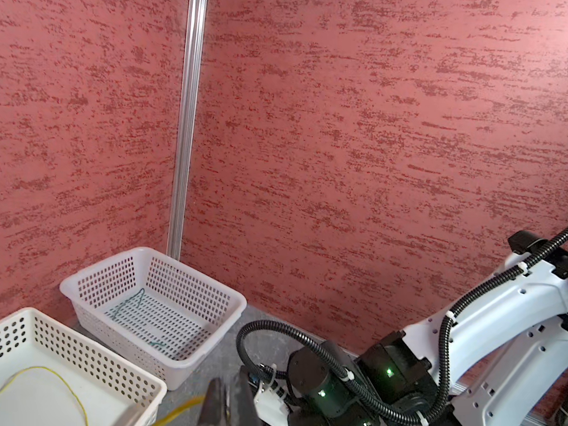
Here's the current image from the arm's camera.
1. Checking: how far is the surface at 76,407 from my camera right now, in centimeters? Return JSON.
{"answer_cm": 48.7}
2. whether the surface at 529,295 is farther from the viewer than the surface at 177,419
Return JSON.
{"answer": false}
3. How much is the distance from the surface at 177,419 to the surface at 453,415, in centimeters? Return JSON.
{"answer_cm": 43.8}
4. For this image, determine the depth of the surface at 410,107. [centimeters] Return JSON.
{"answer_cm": 74.1}
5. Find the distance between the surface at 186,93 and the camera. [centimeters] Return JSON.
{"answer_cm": 85.9}
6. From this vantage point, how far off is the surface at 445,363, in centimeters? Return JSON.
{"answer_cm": 40.4}
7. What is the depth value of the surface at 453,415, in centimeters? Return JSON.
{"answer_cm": 52.3}
